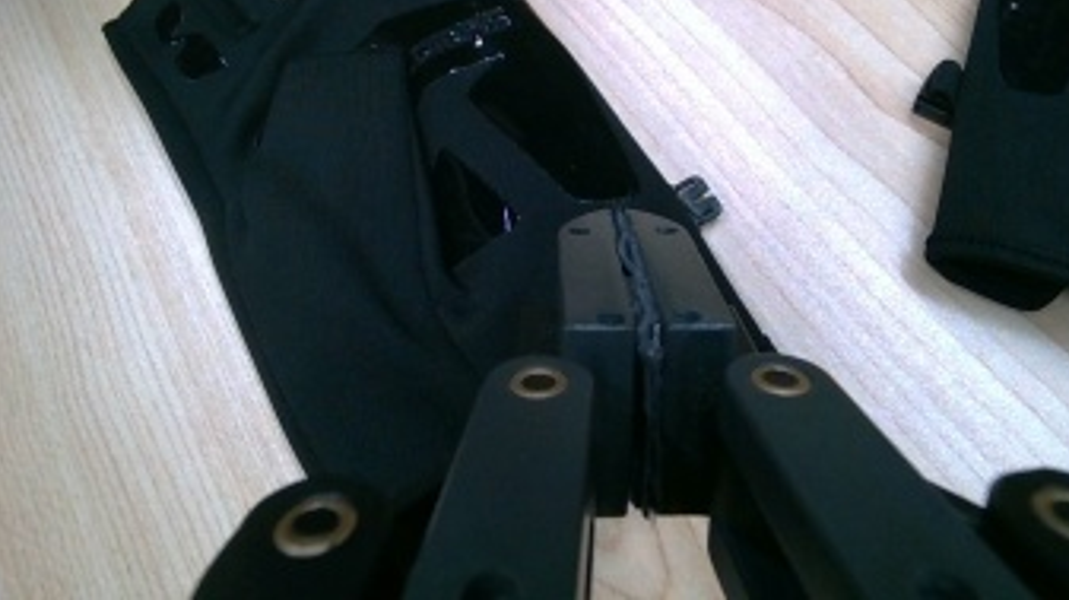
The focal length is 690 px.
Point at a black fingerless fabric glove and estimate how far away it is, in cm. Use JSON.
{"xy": [391, 131], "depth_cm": 15.9}
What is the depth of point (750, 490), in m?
0.069
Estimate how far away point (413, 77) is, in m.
0.165
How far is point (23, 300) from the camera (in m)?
0.168
